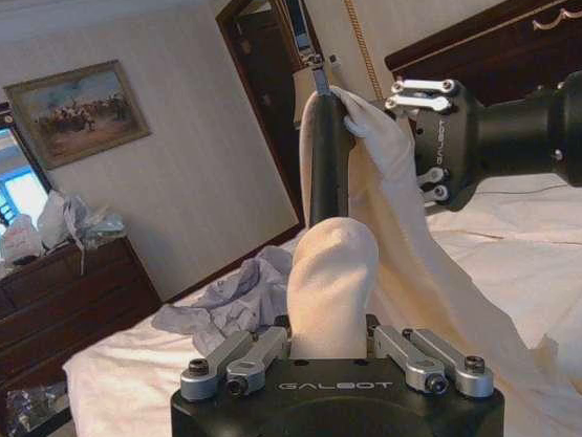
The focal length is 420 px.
### If you measured from the camera, would the spot at (82, 147) or the spot at (61, 371) be closer?
the spot at (61, 371)

### If you measured from the camera, would the spot at (490, 58) or the spot at (112, 8) be closer?
the spot at (490, 58)

### If you measured from the camera, would the spot at (234, 93) or the spot at (77, 169) be closer?
the spot at (77, 169)

### what depth is the spot at (270, 162) at
I need it in feet.
13.2 feet

